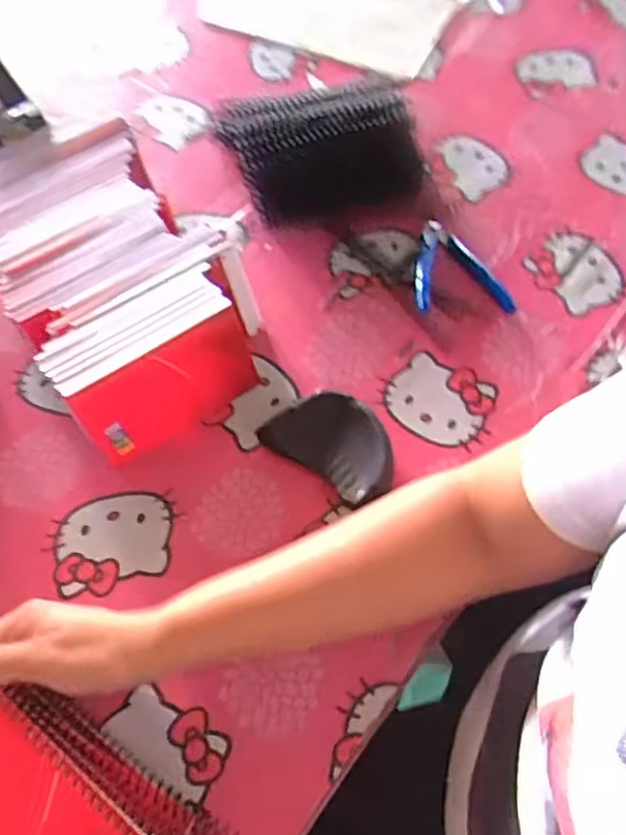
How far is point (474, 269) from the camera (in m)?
0.569
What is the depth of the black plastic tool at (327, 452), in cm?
49.4
